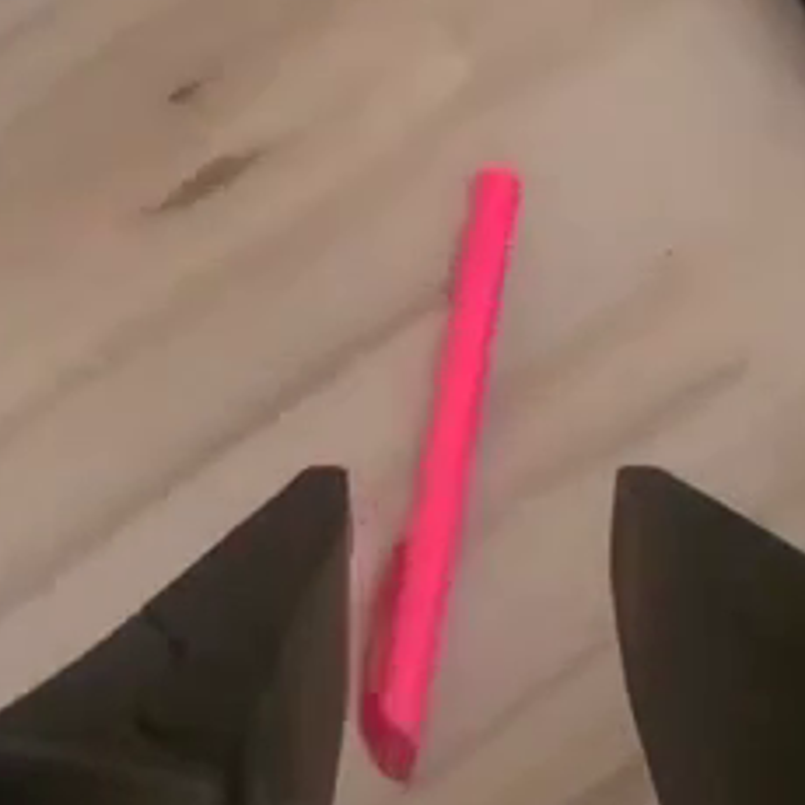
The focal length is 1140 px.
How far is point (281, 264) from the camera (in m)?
0.256
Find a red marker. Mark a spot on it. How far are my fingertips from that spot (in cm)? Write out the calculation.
Where the fingertips would meet: pixel (492, 516), depth ~ 10.9 cm
Red marker: pixel (446, 463), depth ~ 25.5 cm
Forward = object depth - fingertip depth = 25.5 - 10.9 = 14.6 cm
Right of the fingertips ~ 0.4 cm
Down from the fingertips ~ 1.3 cm
Total distance = sqrt(forward**2 + right**2 + down**2) = sqrt(14.6**2 + 0.4**2 + 1.3**2) = 14.7 cm
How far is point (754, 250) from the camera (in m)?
0.266
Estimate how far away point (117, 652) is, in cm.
6.8
